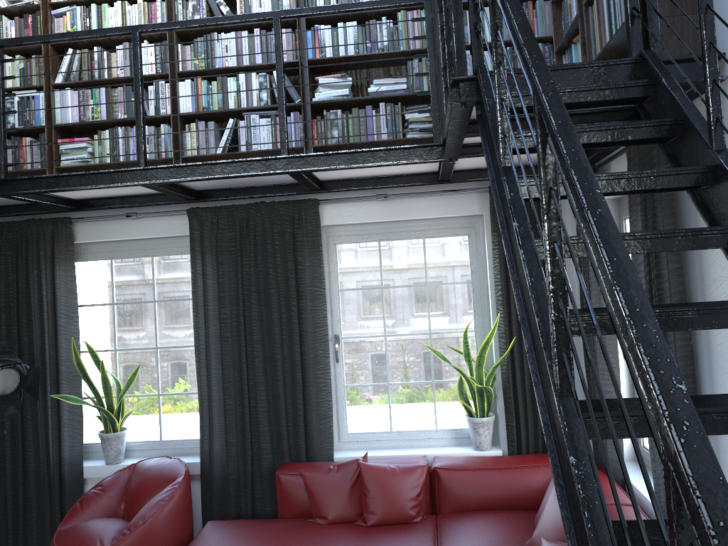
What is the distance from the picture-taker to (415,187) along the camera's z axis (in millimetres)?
4375

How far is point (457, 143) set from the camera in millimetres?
3001

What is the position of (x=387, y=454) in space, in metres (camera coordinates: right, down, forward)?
(0.16, 1.41, 4.28)

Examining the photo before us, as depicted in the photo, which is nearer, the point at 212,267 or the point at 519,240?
the point at 519,240

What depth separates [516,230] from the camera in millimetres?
1536

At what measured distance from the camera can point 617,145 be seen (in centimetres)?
202

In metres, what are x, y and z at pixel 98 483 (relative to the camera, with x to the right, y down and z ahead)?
(-1.76, 1.56, 4.17)

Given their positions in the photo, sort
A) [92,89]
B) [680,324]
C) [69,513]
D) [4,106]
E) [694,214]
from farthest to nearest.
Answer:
[92,89], [69,513], [4,106], [694,214], [680,324]

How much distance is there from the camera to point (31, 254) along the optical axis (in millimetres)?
4533

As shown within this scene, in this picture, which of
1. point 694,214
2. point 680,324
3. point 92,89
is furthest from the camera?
point 92,89

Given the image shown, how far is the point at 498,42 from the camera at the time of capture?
1759mm

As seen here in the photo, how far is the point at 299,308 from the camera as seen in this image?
434 centimetres

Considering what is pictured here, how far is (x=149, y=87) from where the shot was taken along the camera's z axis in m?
4.31

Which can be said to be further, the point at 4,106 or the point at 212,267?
the point at 212,267

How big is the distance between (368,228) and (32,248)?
2417mm

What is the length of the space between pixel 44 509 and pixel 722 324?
4650 mm

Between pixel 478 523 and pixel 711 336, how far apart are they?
1.79 m

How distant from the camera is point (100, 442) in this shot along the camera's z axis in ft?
15.3

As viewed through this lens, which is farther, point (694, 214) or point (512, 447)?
point (512, 447)

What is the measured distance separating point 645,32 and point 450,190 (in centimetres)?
207

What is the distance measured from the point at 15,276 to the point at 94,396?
103 centimetres

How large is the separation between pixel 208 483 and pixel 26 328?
1699mm

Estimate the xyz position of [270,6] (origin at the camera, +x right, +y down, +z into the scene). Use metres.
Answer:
(-0.63, -1.63, 4.26)
